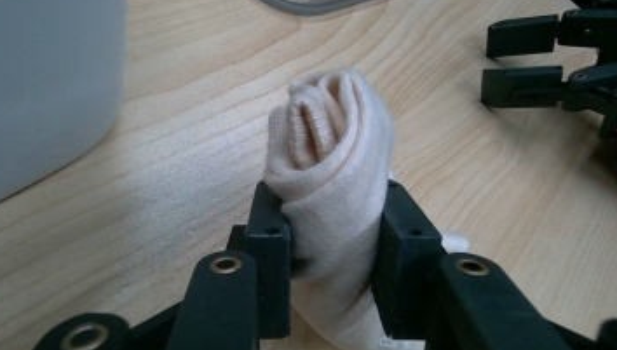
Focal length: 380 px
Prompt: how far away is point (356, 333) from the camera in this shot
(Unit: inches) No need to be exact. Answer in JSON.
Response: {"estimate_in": 4}

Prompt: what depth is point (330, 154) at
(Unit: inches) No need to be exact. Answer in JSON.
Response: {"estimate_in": 3}

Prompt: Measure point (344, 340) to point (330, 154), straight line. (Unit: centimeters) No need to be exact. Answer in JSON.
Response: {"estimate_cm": 5}

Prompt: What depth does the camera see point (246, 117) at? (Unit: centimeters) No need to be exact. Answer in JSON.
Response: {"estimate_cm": 16}

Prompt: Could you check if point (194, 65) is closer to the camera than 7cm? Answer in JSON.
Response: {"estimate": false}

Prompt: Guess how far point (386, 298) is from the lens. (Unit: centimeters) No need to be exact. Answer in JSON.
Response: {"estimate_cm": 8}

